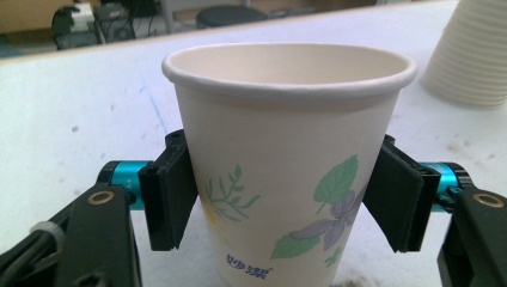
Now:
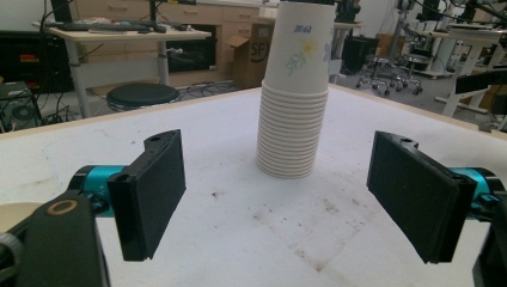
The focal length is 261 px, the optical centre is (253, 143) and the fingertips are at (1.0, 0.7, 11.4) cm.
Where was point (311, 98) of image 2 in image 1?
out of view
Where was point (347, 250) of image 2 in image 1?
out of view
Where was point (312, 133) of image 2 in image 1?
out of view
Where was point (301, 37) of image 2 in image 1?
out of view
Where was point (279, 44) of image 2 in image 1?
out of view
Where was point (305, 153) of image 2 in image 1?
out of view
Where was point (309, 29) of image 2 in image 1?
out of view
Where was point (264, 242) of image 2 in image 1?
[475, 178]
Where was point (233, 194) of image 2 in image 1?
[410, 119]
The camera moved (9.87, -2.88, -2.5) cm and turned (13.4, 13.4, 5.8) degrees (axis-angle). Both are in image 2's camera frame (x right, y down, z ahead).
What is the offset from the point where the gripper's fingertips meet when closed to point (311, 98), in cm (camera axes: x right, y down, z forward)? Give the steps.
In image 1: out of view, so can't triangulate
Estimated depth: about 25.6 cm
Right of the camera = (x - centre x) * depth / focal length = (311 - 253) * 25.6 / 261 = 5.7 cm
Down from the camera = (y - centre y) * depth / focal length = (98 - 143) * 25.6 / 261 = -4.4 cm
From the fingertips = (right, down, depth) - fingertips = (5.7, -4.4, 25.6) - (1.0, 0.7, 11.4) = (4.7, -5.1, 14.2) cm
Between the fingers? no
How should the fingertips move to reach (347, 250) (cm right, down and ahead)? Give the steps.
In image 1: out of view, so can't triangulate
Estimated depth: about 21.4 cm
Right of the camera: about 7.8 cm
Down from the camera: about 8.9 cm
From the fingertips = (right, down, depth) - fingertips = (7.8, 8.9, 21.4) - (1.0, 0.7, 11.4) = (6.8, 8.2, 10.0) cm
Between the fingers? no
